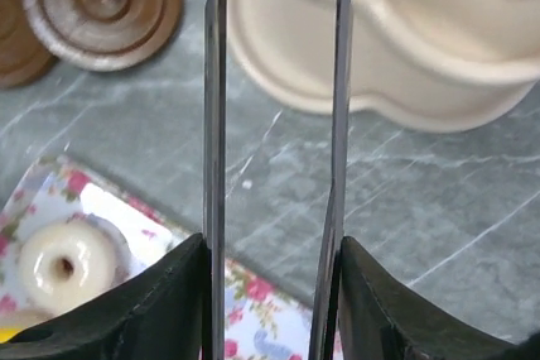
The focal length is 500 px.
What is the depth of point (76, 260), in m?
0.358
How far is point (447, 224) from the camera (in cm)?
39.3
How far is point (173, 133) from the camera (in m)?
0.383
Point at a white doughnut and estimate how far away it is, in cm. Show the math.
Location: (68, 262)
Edge pixels: (24, 287), (109, 240)
Size in pixels = sqrt((109 - 24)^2 + (287 - 240)^2) = 97 px
Real size ≈ 6.9 cm
Depth = focal length * real size / size in pixels = 500 * 6.9 / 97 = 35.6 cm
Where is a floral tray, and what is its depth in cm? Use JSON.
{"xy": [268, 326], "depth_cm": 39.3}
